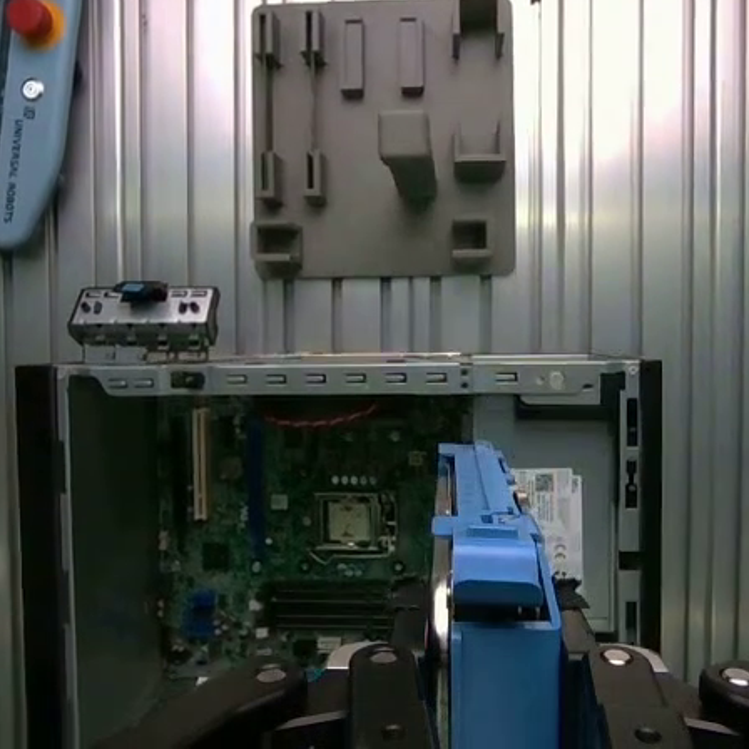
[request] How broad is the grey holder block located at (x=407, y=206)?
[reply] 0.202 metres
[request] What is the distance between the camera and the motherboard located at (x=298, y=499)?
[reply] 0.518 metres
